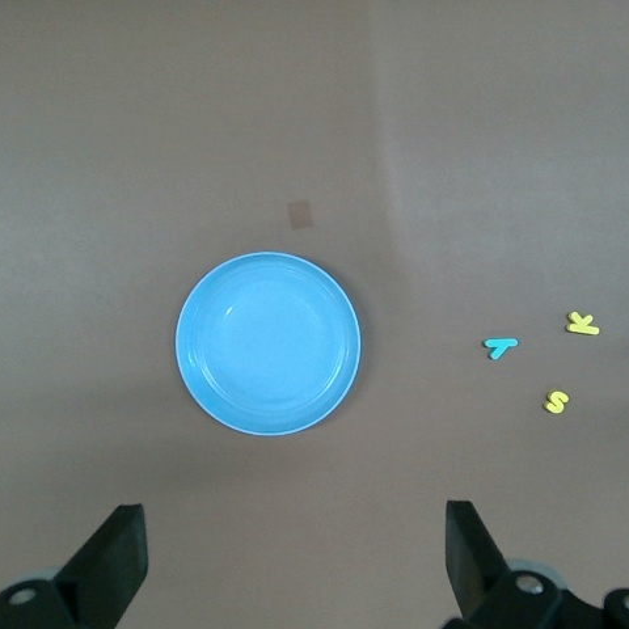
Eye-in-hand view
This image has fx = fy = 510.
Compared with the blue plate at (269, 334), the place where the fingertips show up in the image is lower.
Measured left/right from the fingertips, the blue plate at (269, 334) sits 6 centimetres left.
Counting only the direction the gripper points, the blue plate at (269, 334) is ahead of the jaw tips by 40 centimetres.
